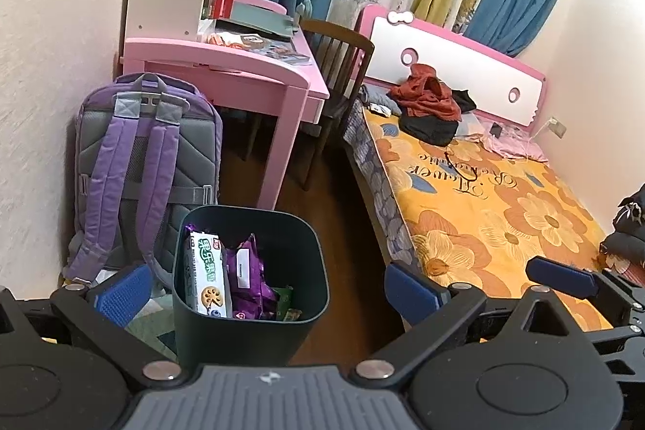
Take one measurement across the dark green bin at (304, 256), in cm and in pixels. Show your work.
Real span ≈ 22.8 cm
Edge pixels: (174, 287), (327, 284)
Span in pixels = √((327 − 174)² + (287 − 284)²) = 153 px
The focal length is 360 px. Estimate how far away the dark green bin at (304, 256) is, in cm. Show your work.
Depth = focal length × real span ÷ span in pixels = 360 × 22.8 ÷ 153 = 53.6 cm
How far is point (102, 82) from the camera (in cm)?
79.2
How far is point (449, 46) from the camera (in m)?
1.84
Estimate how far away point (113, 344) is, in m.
0.07
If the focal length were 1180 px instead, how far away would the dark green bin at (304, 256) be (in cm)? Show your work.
Depth = focal length × real span ÷ span in pixels = 1180 × 22.8 ÷ 153 = 175.8 cm
